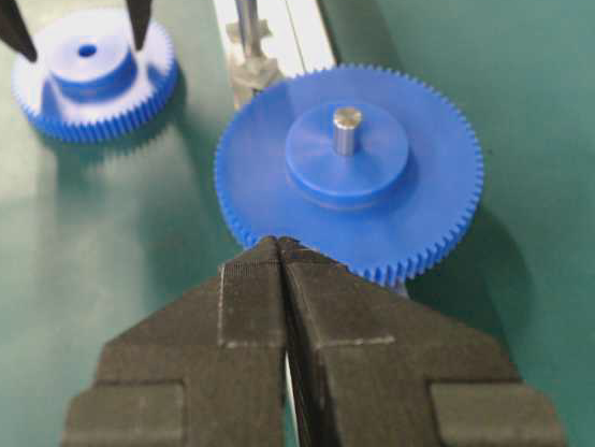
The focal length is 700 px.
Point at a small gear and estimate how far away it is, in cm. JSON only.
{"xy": [92, 89], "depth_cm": 40.5}
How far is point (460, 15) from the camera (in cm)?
43.5
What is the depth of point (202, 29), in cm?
45.1
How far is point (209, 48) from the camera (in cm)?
44.0
